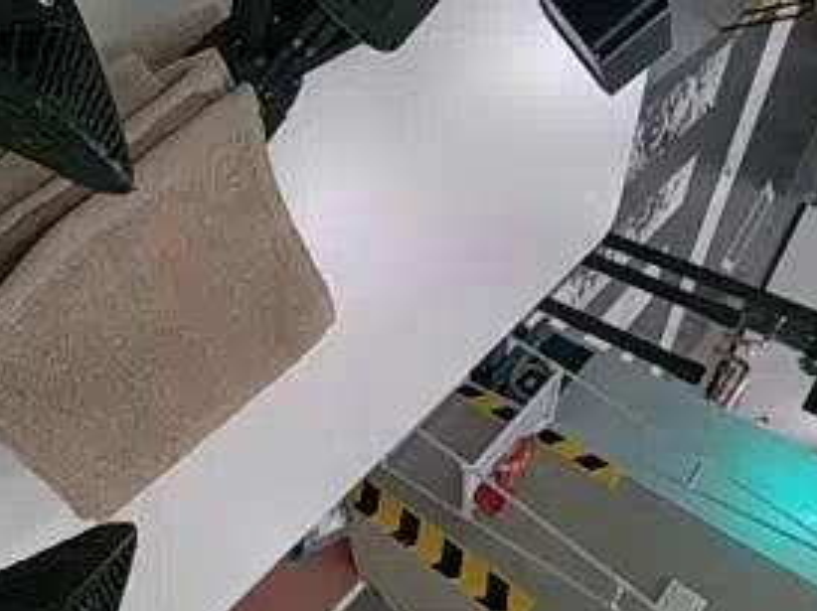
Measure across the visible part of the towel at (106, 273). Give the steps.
Real size ~ 17.5 cm
Edge pixels: (19, 170), (227, 417)
Apparent size = sqrt((227 - 19)**2 + (417 - 170)**2) = 323 px
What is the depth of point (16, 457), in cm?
31.1
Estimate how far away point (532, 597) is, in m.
2.089
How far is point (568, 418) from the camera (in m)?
2.592
